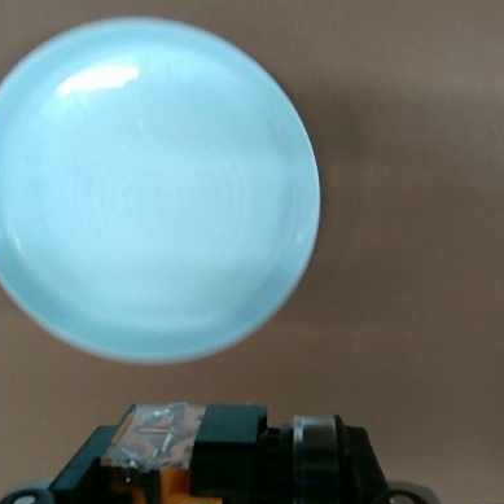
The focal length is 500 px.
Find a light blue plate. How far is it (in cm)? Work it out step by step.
Location: (145, 185)
Endpoints: (145, 20), (145, 362)
Apparent size = 362 - 20 = 342 px
Real size ≈ 18.7 cm
Distance from the camera = focal length * real size / apparent size = 500 * 18.7 / 342 = 27.3 cm
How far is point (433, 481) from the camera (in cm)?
39.1
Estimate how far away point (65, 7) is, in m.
0.249
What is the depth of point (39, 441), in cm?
33.3
